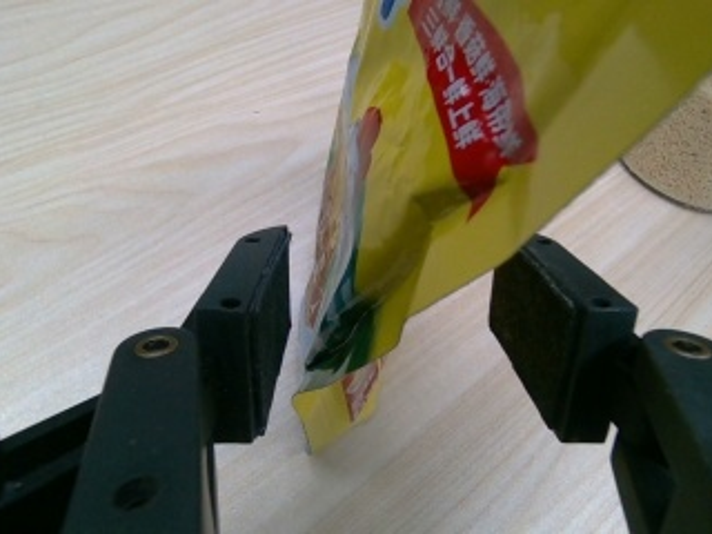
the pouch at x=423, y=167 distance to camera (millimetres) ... 62
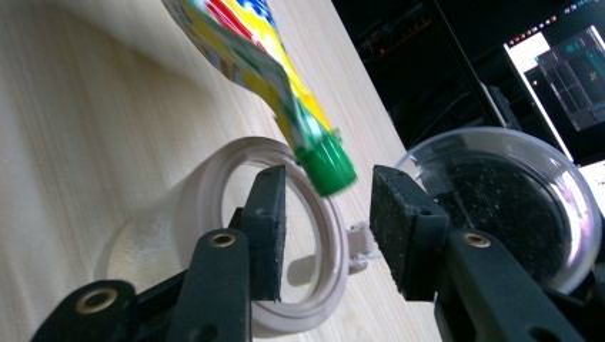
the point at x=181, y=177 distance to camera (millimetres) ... 208
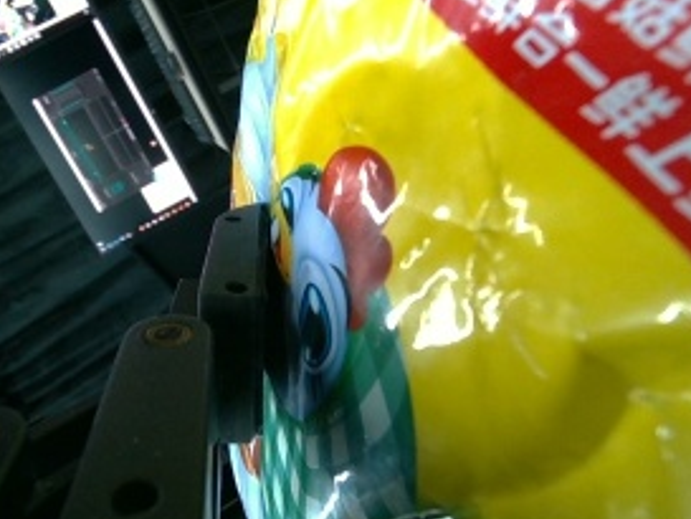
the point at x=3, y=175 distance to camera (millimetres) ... 1943
